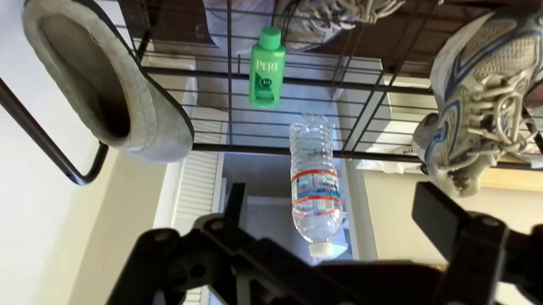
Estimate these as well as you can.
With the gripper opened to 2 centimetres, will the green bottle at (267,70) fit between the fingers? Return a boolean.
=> false
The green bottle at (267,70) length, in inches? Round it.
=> 4 inches
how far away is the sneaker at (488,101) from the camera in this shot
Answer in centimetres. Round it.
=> 34 centimetres
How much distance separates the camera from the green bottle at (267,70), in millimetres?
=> 360 millimetres
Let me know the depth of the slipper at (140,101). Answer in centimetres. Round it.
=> 35 centimetres
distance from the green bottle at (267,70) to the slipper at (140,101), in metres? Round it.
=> 0.15 metres
